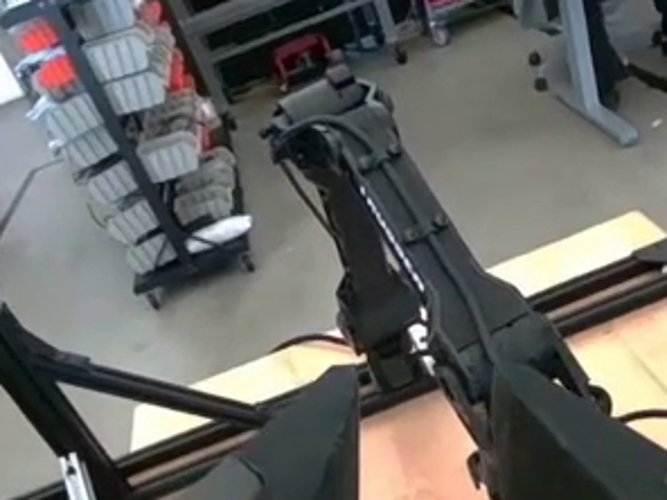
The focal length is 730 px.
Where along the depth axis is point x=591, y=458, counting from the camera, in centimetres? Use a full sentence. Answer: The camera sees point x=591, y=458 at a depth of 7.3 cm.
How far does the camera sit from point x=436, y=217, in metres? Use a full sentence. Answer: Looking through the camera, point x=436, y=217 is about 0.491 m away.
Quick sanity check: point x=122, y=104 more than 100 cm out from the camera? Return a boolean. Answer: True
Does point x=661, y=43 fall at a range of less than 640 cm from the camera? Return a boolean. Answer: True
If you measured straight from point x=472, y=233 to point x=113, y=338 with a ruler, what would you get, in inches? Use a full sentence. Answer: The actual distance between point x=472, y=233 and point x=113, y=338 is close to 55.5 in.
